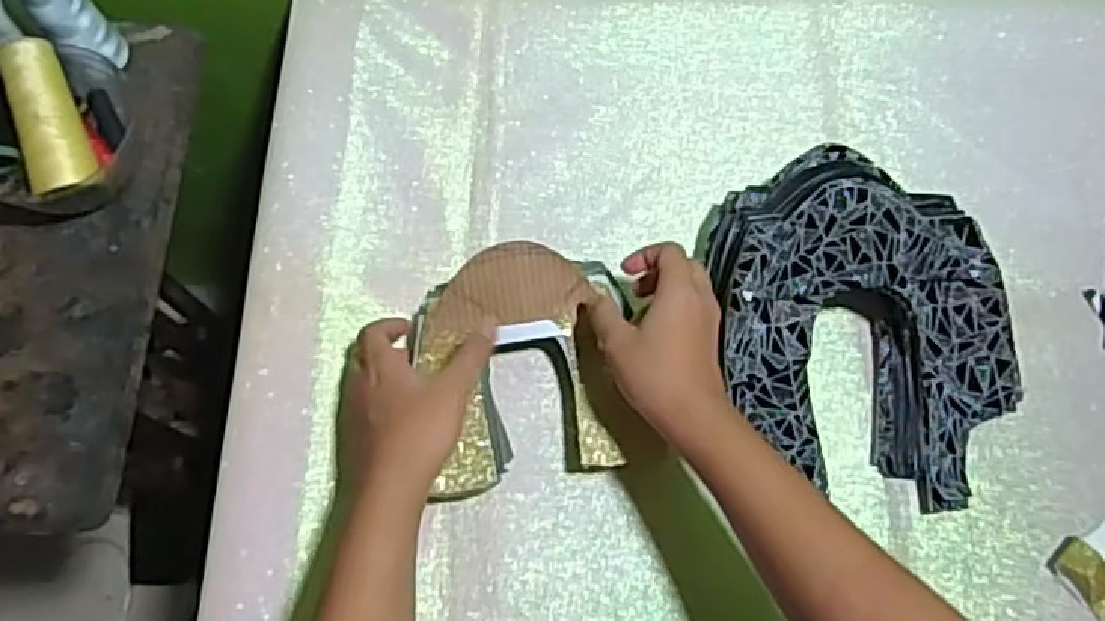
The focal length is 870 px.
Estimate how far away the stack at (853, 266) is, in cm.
56.6
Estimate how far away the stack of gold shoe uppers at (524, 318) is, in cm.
55.4
